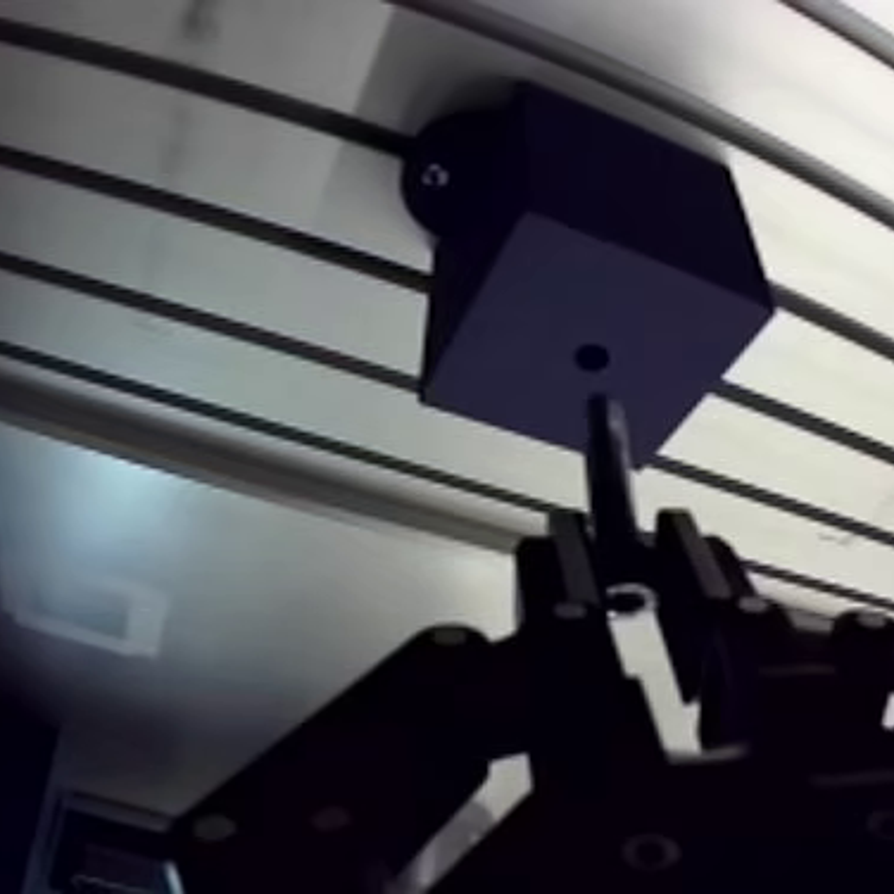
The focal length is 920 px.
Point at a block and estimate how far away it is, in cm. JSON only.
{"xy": [578, 248], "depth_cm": 21.9}
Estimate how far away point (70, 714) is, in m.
0.619
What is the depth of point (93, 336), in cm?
34.5
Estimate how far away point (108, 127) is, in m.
0.270
